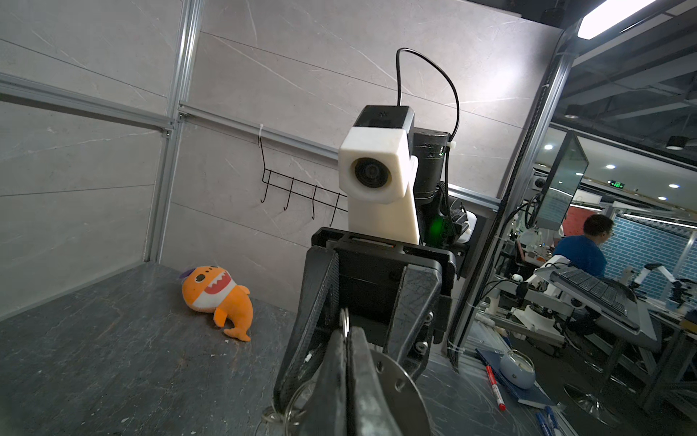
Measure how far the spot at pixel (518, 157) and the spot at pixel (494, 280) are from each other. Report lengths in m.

About 0.334m, straight-line.

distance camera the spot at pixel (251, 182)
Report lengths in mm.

780mm from the camera.

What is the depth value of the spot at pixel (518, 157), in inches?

Around 26.7in.

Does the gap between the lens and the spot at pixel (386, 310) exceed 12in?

nope

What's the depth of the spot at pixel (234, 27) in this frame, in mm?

Looks like 726mm.

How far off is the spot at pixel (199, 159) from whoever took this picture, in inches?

Estimated at 30.9in.

